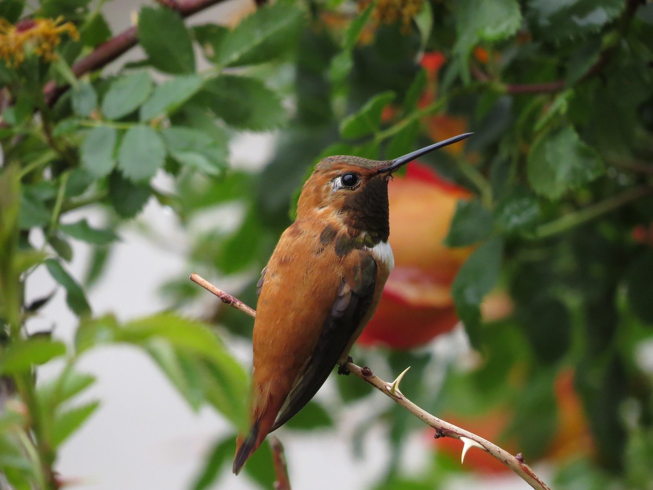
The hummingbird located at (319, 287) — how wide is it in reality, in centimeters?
Looks like 1.9 centimeters.

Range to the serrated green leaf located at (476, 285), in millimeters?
The serrated green leaf located at (476, 285) sits about 215 millimeters away.

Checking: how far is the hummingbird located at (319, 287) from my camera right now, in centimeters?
Depth: 18.9 centimeters.

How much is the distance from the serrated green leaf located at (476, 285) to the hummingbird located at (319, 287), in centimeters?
Just about 4.0 centimeters.

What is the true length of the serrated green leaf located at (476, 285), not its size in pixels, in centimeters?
Roughly 2.0 centimeters.

